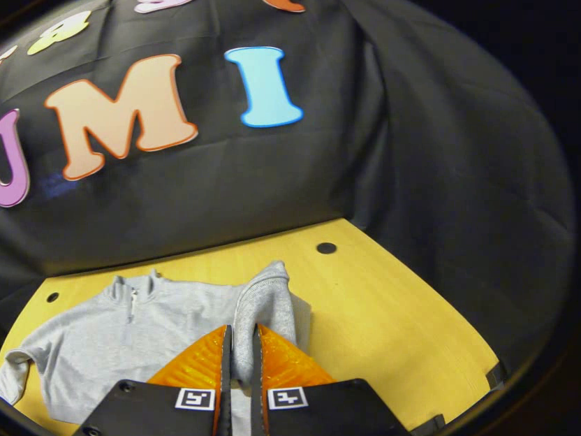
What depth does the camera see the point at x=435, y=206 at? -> approx. 68cm
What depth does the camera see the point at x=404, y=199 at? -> approx. 82cm
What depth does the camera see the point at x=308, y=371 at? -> approx. 8cm
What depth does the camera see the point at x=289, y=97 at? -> approx. 57cm
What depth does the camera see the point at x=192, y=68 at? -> approx. 43cm
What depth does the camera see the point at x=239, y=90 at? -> approx. 51cm
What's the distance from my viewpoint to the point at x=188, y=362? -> approx. 7cm
